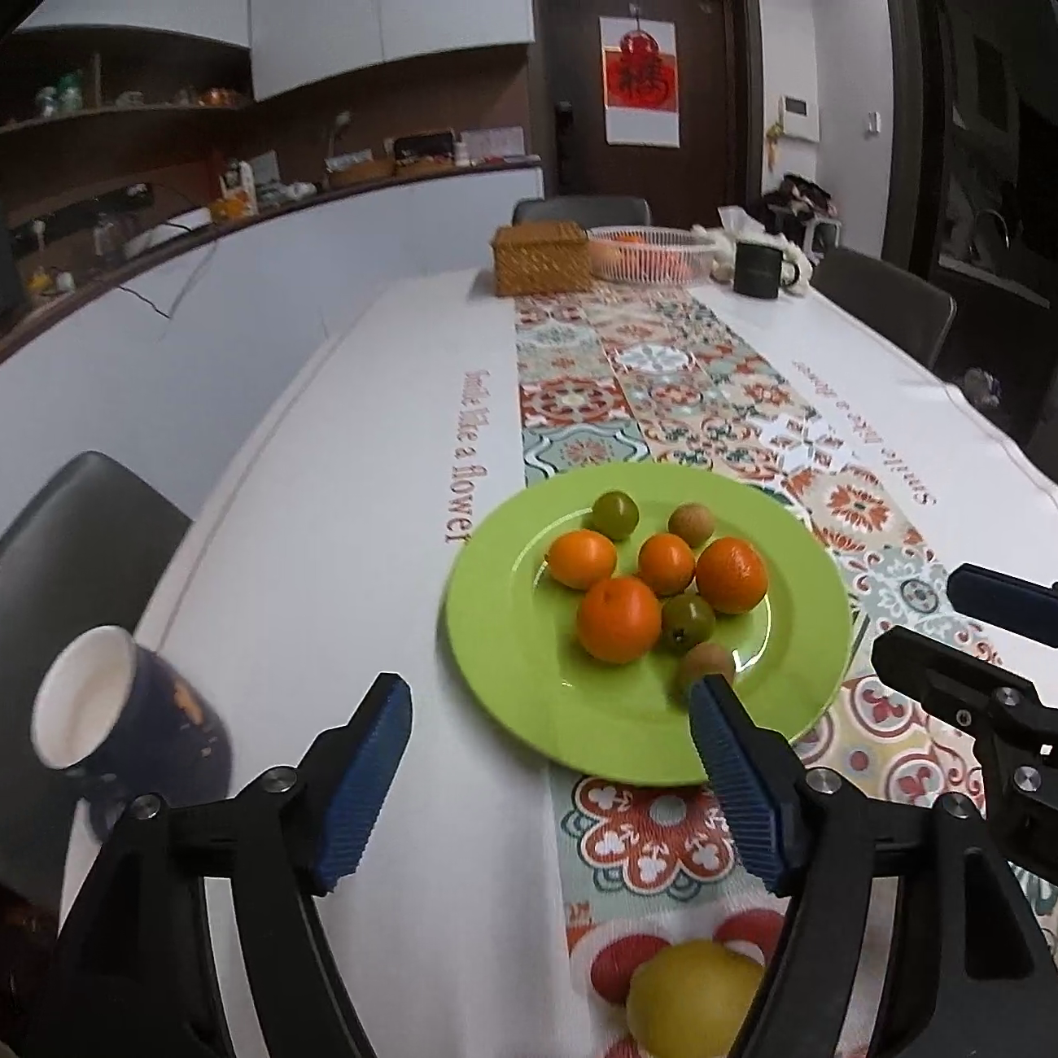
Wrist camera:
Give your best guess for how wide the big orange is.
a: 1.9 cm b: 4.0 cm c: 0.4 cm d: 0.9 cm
b: 4.0 cm

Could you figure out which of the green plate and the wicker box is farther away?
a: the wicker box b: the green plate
a: the wicker box

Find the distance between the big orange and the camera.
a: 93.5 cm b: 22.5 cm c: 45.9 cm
b: 22.5 cm

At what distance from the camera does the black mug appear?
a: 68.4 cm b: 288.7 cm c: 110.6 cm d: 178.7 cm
a: 68.4 cm

